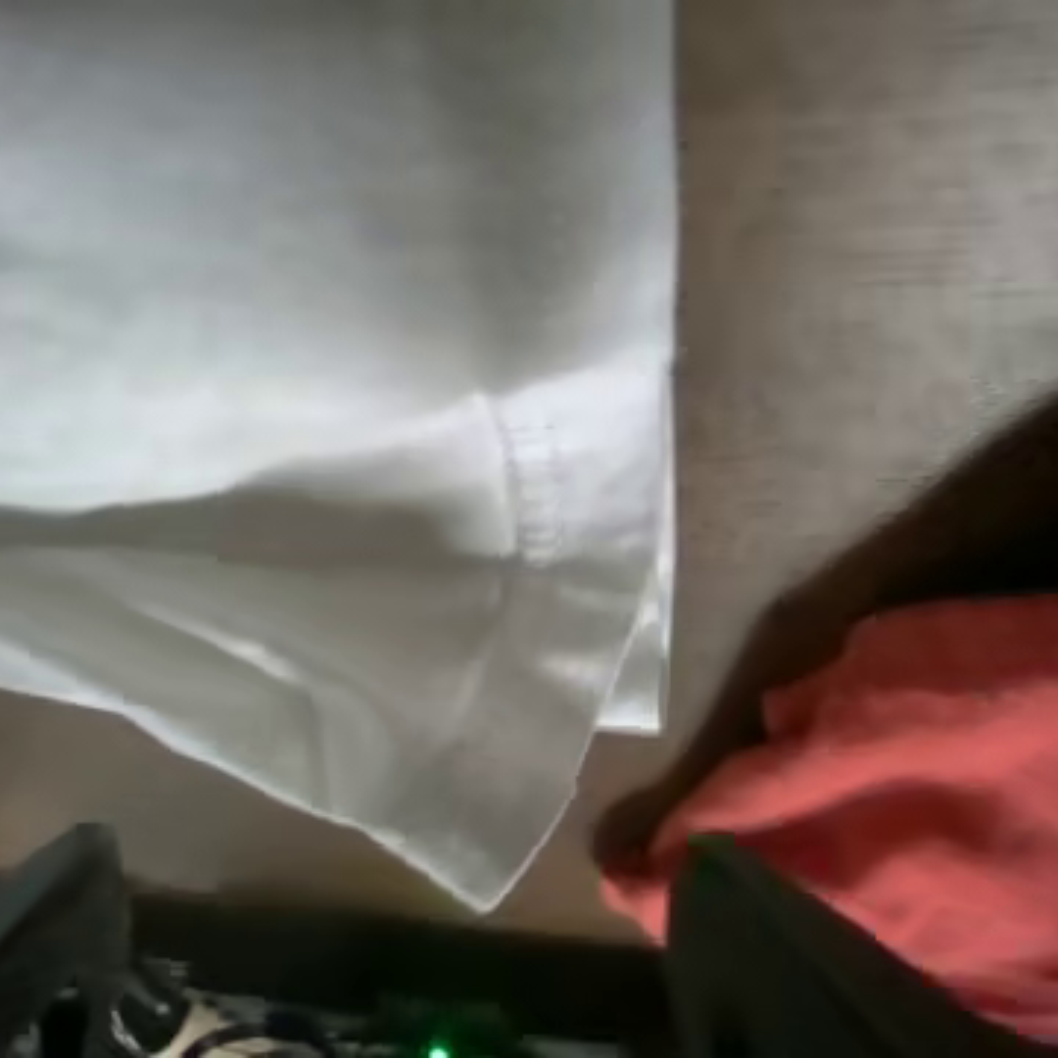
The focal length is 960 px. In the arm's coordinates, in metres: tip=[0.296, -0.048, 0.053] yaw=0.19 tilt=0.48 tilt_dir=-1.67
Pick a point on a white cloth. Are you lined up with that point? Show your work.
White cloth: pixel (69, 357)
Going straight down, the gripper lands at: (464, 442)
Gap right in the picture ≈ -0.054 m
Gap up in the picture ≈ 0.008 m
Picture right, in the arm's axes = (cos(yaw), sin(yaw)) = (cos(0.19), sin(0.19)) = (0.982, 0.189)
Picture up, in the arm's axes = (-sin(yaw), cos(yaw)) = (-0.189, 0.982)
Move = gap right · picture right + gap up · picture up = -0.054 · (0.982, 0.189) + 0.008 · (-0.189, 0.982) = (-0.055, -0.002) m
Goal = tip + move = (0.296, -0.048) + (-0.055, -0.002) = (0.241, -0.050) m
Length of the move = √((-0.055)² + (-0.002)²) = 0.055 m
Lined up (within 0.02 m)? 0.055 ≥ 0.02, so no
